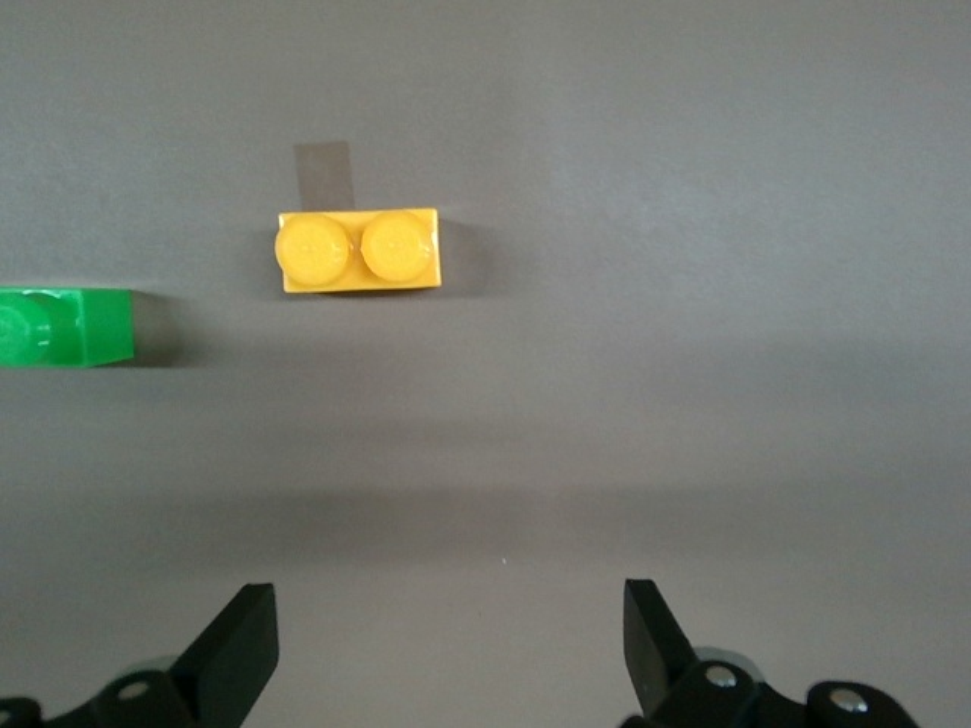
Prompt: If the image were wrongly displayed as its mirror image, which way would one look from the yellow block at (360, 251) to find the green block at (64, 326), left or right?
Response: right

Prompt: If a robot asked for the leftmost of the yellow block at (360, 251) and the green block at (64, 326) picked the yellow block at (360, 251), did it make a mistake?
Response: yes

